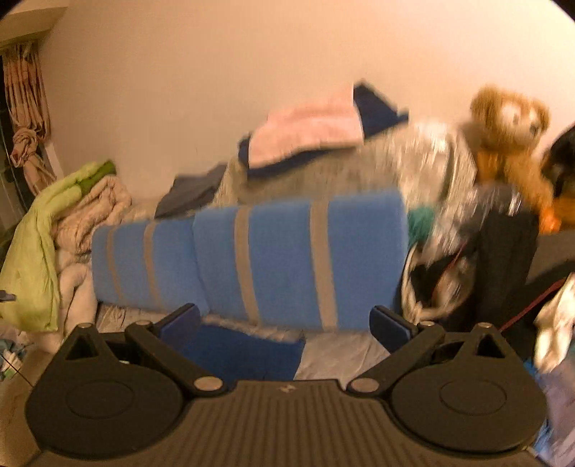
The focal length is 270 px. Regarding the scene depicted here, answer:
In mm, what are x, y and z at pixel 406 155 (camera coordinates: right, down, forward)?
(280, -207, 564)

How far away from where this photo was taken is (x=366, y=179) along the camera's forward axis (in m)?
0.625

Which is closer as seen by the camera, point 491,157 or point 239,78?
point 491,157

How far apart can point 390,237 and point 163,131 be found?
92.5cm

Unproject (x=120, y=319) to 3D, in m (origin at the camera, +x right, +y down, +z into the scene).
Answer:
(-0.670, 0.304, 0.891)

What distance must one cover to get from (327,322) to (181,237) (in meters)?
0.498

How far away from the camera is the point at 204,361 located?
627 millimetres

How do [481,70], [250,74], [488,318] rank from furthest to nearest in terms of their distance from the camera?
1. [250,74]
2. [481,70]
3. [488,318]

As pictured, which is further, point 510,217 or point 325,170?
point 325,170

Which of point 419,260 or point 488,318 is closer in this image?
point 488,318

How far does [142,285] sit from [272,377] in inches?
22.56

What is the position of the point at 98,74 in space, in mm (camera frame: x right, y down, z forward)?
(-903, -804, 842)

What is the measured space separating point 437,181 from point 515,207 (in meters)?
0.214

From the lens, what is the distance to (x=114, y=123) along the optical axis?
97.1 centimetres

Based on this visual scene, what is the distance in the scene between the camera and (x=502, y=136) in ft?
1.525

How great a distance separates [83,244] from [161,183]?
0.445 metres

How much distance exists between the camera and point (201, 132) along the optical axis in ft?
2.921

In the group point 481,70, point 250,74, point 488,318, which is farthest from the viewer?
point 250,74

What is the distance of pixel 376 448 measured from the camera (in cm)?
3.6

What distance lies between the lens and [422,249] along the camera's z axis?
1.774ft

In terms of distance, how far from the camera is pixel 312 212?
61.0 centimetres

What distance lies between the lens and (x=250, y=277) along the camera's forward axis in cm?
69.0

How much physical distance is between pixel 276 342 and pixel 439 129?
660 millimetres
